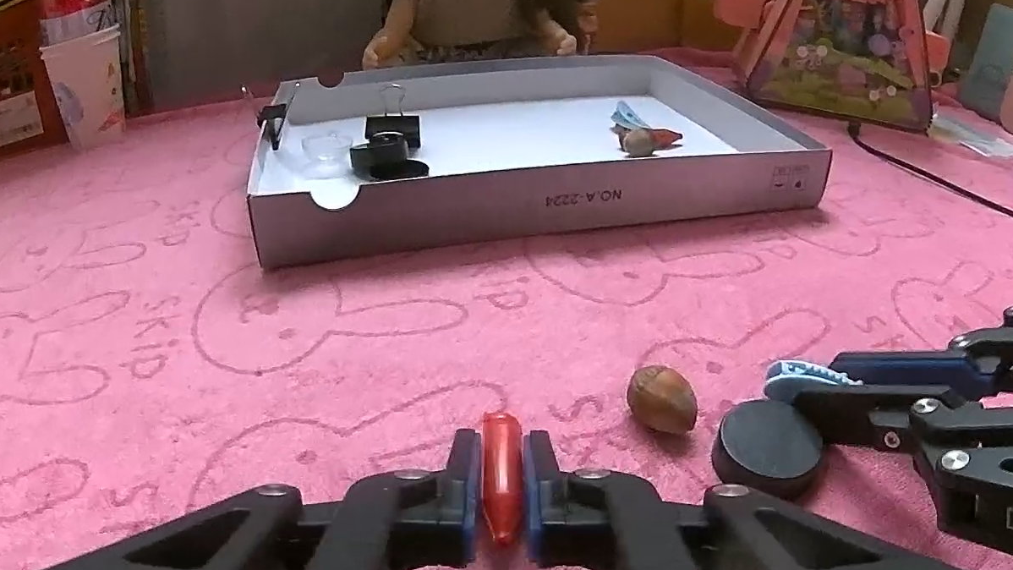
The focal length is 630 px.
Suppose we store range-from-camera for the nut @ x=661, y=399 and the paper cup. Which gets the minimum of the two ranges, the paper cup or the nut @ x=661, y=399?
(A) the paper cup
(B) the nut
(B) the nut
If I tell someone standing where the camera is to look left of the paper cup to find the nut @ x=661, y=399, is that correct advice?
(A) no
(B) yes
(A) no
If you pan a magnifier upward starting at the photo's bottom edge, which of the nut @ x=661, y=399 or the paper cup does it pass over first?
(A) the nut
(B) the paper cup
(A) the nut
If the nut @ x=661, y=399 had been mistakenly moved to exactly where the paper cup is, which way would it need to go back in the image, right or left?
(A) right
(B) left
(A) right
